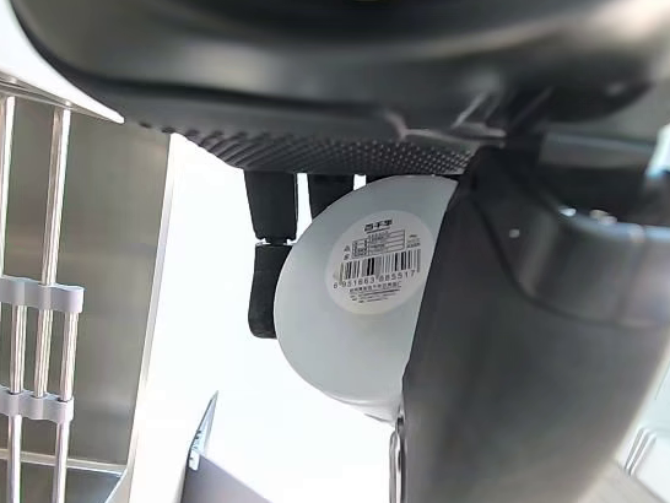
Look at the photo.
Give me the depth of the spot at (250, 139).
7.5 cm
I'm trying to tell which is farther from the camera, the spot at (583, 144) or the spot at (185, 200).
the spot at (185, 200)
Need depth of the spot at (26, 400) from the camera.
25.3 cm
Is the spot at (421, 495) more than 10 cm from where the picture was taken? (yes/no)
no
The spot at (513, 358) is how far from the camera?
4.8 cm
